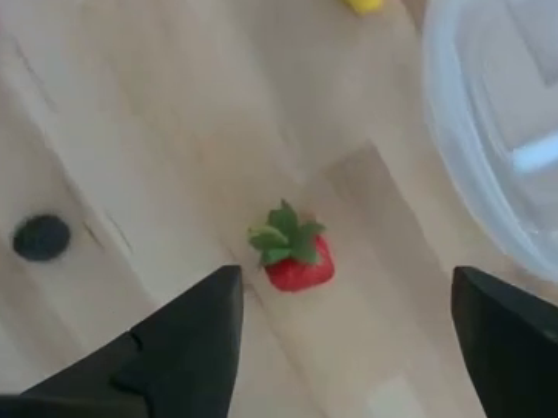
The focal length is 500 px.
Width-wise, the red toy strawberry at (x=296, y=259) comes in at 3.0 centimeters.
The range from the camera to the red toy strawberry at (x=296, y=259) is 22.2 centimeters.
